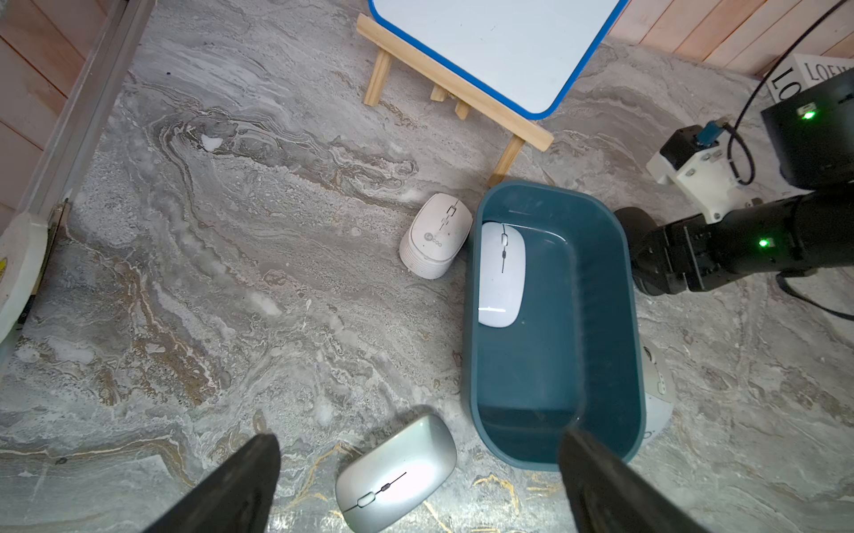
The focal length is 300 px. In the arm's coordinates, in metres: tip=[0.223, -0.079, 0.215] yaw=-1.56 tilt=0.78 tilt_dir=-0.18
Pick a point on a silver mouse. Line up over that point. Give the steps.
Silver mouse: at (389, 480)
Going straight down, the gripper lands at: (382, 390)
Offset right in the picture: about 0.008 m
Offset up in the picture: about -0.067 m
Picture right, in the arm's axes = (cos(yaw), sin(yaw)) = (cos(-1.56), sin(-1.56)) = (0.011, -1.000)
Picture up, in the arm's axes = (-sin(yaw), cos(yaw)) = (1.000, 0.011)
Move = offset right * picture right + offset up * picture up = 0.008 * (0.011, -1.000) + (-0.067) * (1.000, 0.011) = (-0.067, -0.009) m
New position = tip + move = (0.223, -0.079) + (-0.067, -0.009) = (0.156, -0.088) m
Length of the move = sqrt((-0.067)^2 + (-0.009)^2) = 0.068 m
Lined up before moving (within 0.02 m)? 0.068 >= 0.02, so no
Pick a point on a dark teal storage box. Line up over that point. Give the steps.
Dark teal storage box: at (549, 371)
Going straight down, the gripper lands at: (382, 390)
Offset right in the picture: about 0.177 m
Offset up in the picture: about 0.015 m
Picture right, in the arm's axes = (cos(yaw), sin(yaw)) = (cos(-1.56), sin(-1.56)) = (0.011, -1.000)
Picture up, in the arm's axes = (-sin(yaw), cos(yaw)) = (1.000, 0.011)
Move = offset right * picture right + offset up * picture up = 0.177 * (0.011, -1.000) + 0.015 * (1.000, 0.011) = (0.017, -0.177) m
New position = tip + move = (0.223, -0.079) + (0.017, -0.177) = (0.240, -0.256) m
Length of the move = sqrt(0.017^2 + (-0.177)^2) = 0.178 m
Lined up before moving (within 0.02 m)? 0.178 >= 0.02, so no
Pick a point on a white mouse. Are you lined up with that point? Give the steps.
White mouse: at (502, 243)
Going straight down, the gripper lands at: (382, 390)
Offset right in the picture: about 0.118 m
Offset up in the picture: about 0.135 m
Picture right, in the arm's axes = (cos(yaw), sin(yaw)) = (cos(-1.56), sin(-1.56)) = (0.011, -1.000)
Picture up, in the arm's axes = (-sin(yaw), cos(yaw)) = (1.000, 0.011)
Move = offset right * picture right + offset up * picture up = 0.118 * (0.011, -1.000) + 0.135 * (1.000, 0.011) = (0.136, -0.117) m
New position = tip + move = (0.223, -0.079) + (0.136, -0.117) = (0.359, -0.196) m
Length of the move = sqrt(0.136^2 + (-0.117)^2) = 0.179 m
Lined up (within 0.02 m)? 0.179 >= 0.02, so no
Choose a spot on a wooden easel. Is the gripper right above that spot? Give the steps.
Wooden easel: at (452, 85)
Going straight down, the gripper lands at: (382, 390)
Offset right in the picture: about 0.054 m
Offset up in the picture: about 0.264 m
Picture right, in the arm's axes = (cos(yaw), sin(yaw)) = (cos(-1.56), sin(-1.56)) = (0.011, -1.000)
Picture up, in the arm's axes = (-sin(yaw), cos(yaw)) = (1.000, 0.011)
Move = offset right * picture right + offset up * picture up = 0.054 * (0.011, -1.000) + 0.264 * (1.000, 0.011) = (0.265, -0.051) m
New position = tip + move = (0.223, -0.079) + (0.265, -0.051) = (0.488, -0.130) m
Length of the move = sqrt(0.265^2 + (-0.051)^2) = 0.270 m
Lined up (within 0.02 m)? 0.270 >= 0.02, so no
